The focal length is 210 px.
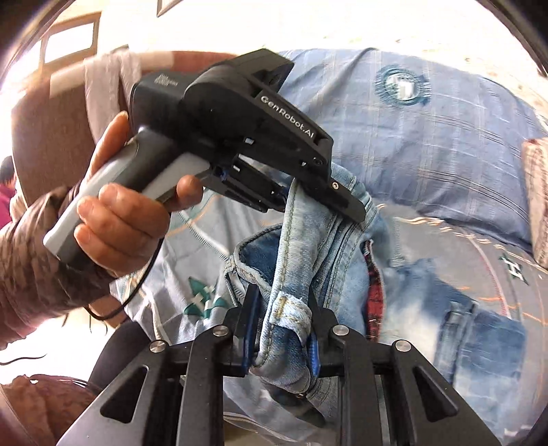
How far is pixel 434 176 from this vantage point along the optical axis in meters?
0.395

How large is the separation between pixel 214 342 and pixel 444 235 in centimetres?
43.5

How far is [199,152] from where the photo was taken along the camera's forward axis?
0.105 m

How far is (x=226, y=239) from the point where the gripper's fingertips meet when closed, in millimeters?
238

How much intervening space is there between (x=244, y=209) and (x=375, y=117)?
1.313ft

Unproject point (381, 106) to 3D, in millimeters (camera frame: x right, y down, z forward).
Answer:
(264, -322, 417)

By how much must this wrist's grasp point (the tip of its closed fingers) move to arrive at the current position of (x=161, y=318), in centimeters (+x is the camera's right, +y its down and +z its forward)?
(-15.2, 7.5, 9.8)

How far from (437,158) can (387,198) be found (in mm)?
176

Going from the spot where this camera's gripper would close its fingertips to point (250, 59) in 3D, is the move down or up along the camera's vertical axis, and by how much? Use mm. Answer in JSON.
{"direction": "up", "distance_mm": 125}

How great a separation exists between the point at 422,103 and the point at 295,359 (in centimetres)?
59.4

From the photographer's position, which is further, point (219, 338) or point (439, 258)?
point (439, 258)

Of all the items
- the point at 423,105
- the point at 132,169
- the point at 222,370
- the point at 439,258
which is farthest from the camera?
the point at 423,105

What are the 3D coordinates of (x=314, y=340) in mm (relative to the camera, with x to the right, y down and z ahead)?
(16, 47, 82)

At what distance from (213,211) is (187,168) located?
1.023 feet

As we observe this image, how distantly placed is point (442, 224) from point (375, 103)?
1.105 feet

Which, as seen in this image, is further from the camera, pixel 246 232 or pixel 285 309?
pixel 246 232

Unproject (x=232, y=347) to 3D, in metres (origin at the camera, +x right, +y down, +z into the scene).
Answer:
(-0.019, 0.047, 0.076)

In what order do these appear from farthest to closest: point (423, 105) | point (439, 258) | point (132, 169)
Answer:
point (423, 105) → point (439, 258) → point (132, 169)

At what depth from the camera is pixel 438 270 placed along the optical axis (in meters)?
0.251

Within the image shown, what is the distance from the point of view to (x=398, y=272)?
248mm

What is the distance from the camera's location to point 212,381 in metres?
0.054

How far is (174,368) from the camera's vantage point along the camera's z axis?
0.064m

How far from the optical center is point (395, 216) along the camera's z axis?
38.3 cm

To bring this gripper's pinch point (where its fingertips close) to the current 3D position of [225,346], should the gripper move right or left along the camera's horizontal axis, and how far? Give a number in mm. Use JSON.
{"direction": "left", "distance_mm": 23}

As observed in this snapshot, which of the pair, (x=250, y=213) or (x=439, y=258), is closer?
(x=439, y=258)

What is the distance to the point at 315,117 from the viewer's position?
50.2 cm

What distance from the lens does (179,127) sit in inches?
3.64
